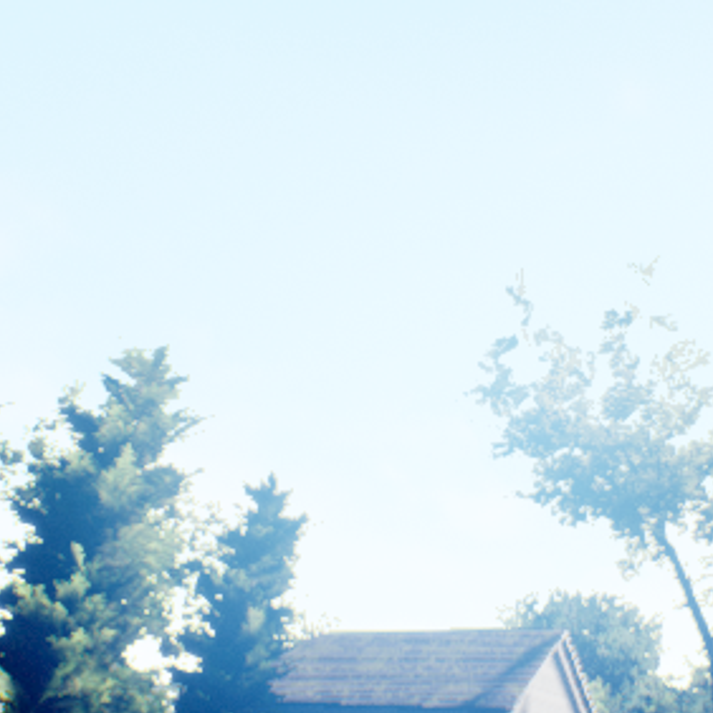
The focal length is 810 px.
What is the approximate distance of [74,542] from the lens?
878 inches

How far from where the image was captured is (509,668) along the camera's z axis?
1448 inches

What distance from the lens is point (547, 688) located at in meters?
37.6

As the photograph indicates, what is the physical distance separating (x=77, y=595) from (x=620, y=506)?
2280cm

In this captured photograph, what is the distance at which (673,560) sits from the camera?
32.2 metres

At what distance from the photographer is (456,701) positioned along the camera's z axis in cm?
3546

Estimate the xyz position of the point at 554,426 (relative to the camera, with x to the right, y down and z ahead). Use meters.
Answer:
(8.95, 3.27, 34.56)

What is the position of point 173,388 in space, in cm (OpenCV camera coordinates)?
(-537, 116, 2632)

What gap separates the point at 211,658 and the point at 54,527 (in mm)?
7520

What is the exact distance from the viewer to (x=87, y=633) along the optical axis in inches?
867

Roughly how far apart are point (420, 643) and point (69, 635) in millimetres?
24825

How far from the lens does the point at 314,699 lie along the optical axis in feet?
132

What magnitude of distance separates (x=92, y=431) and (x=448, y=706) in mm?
20846

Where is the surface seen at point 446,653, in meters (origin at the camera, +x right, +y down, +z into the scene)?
(4.84, 15.35, 40.43)

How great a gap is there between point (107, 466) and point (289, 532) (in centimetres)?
776

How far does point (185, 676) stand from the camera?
2675 centimetres

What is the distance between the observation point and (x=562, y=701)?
38588mm
